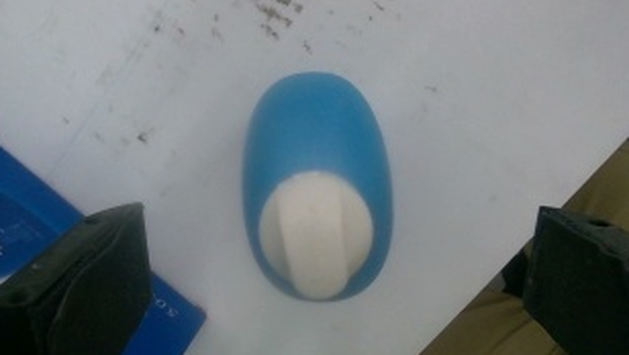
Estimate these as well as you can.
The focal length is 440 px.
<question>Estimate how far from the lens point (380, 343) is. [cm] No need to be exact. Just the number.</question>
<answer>33</answer>
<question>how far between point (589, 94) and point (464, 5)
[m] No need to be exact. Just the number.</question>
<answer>0.10</answer>
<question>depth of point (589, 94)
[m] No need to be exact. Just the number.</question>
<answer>0.30</answer>
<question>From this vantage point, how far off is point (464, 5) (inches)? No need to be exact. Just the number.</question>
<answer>12</answer>
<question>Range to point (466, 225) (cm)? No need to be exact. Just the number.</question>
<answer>32</answer>
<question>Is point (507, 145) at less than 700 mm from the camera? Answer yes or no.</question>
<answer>yes</answer>
